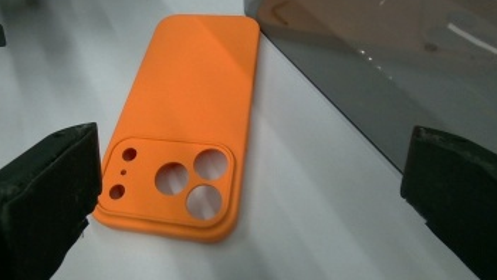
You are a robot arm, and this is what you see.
The case has a depth from the camera of 0.175 m.
The case is roughly 0.075 m across.
